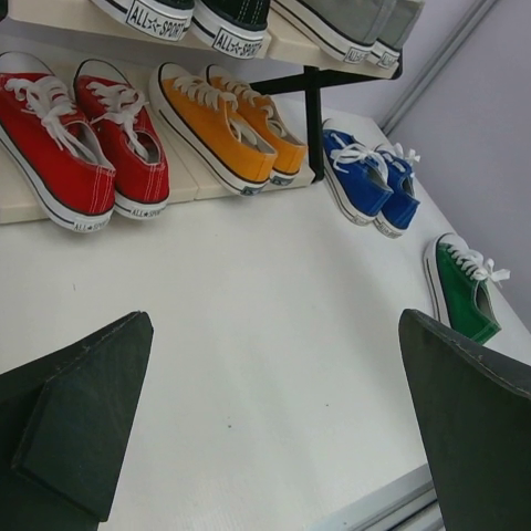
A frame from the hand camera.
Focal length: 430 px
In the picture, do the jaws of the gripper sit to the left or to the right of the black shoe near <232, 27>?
right

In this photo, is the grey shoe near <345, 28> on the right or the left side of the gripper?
right

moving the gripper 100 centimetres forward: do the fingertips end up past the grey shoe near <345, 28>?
yes

